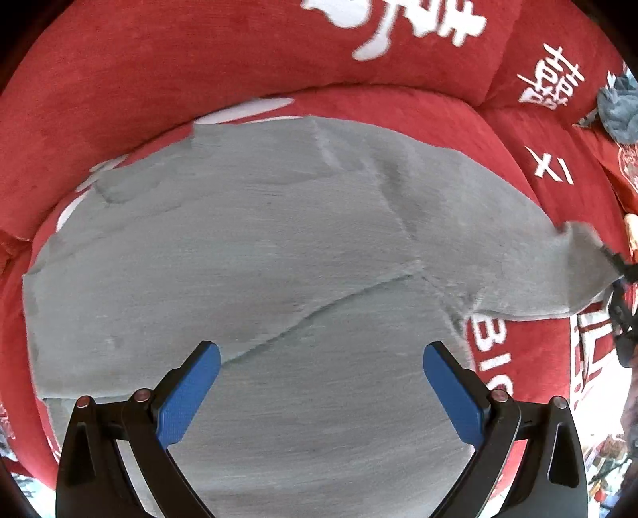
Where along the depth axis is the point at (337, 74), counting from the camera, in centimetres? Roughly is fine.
Somewhere near 18 cm.

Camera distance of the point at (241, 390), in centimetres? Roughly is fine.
The depth is 14 cm.

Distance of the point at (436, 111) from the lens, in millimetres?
Close to 215 mm.

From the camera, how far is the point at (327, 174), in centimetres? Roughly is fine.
Looks like 18 cm.

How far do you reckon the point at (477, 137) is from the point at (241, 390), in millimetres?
Just about 337 mm.

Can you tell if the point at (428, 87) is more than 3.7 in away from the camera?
yes

